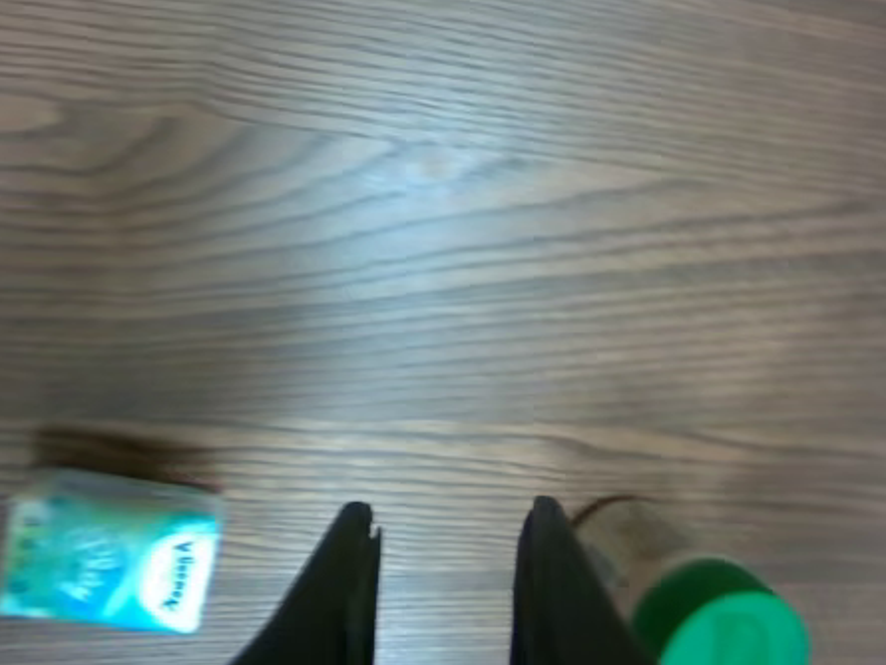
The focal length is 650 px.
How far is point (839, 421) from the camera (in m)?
0.336
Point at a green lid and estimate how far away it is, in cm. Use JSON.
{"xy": [713, 620], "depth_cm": 22.8}
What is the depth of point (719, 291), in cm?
31.0
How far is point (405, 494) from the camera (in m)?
0.291
